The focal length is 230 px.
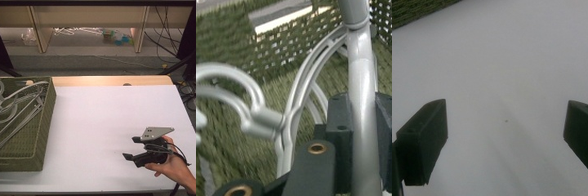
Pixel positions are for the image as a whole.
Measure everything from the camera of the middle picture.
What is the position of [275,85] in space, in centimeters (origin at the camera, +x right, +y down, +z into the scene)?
(-2.4, -1.7, 32.9)

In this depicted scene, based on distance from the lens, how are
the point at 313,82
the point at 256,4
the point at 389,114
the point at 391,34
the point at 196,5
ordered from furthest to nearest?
1. the point at 196,5
2. the point at 391,34
3. the point at 256,4
4. the point at 313,82
5. the point at 389,114

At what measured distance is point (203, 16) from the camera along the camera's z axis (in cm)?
26.1

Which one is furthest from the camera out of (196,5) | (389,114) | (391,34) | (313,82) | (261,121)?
(196,5)

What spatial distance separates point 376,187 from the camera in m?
0.082

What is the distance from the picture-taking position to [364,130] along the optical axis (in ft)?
0.308

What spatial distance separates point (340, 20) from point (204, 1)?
1757 mm

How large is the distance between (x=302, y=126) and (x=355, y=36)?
16.2 centimetres

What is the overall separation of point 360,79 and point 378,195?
0.059 meters

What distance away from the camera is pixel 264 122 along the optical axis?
0.636ft

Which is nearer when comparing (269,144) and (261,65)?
(269,144)

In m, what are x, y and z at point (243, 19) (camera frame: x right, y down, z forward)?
(-0.055, -0.089, 0.278)

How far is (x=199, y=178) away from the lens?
160 millimetres

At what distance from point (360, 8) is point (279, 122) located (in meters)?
0.112

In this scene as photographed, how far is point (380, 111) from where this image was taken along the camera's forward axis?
0.088 m

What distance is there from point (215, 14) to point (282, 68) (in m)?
0.111

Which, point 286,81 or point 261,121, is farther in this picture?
point 286,81

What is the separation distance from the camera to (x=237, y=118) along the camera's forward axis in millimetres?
310

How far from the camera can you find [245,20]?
0.279 meters

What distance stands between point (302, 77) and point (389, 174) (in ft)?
0.593

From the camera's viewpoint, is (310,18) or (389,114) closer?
(389,114)

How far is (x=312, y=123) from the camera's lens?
11.03 inches

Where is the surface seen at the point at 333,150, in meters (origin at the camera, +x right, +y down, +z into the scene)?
(0.012, 0.016, 0.070)
